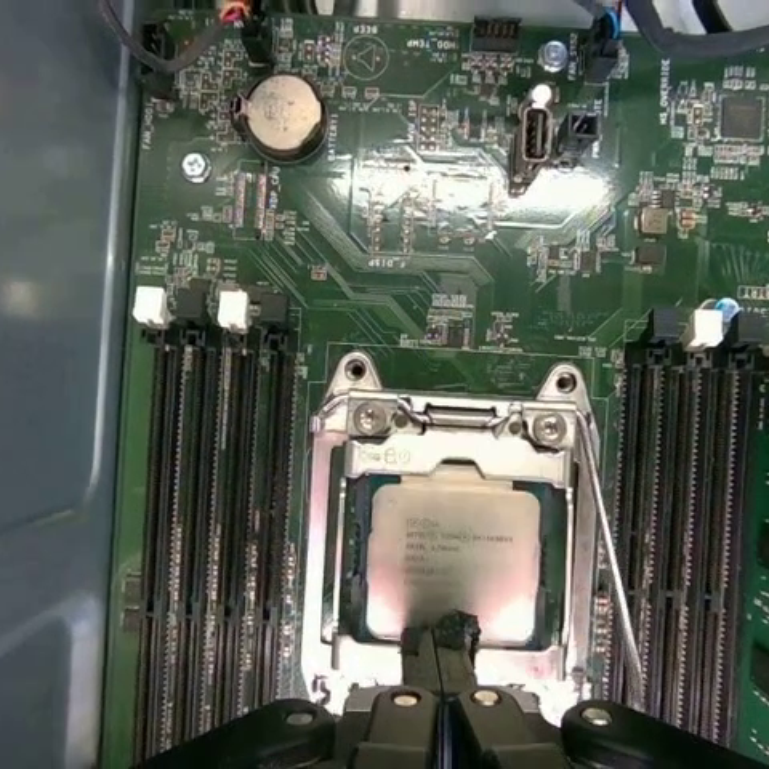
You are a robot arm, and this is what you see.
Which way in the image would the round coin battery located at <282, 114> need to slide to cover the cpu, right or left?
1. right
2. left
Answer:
1.
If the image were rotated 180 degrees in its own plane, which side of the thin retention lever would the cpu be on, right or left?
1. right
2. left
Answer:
1.
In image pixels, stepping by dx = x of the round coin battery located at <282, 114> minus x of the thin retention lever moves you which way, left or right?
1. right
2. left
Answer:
2.
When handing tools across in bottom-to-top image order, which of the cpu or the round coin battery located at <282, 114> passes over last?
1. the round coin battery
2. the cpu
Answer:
1.
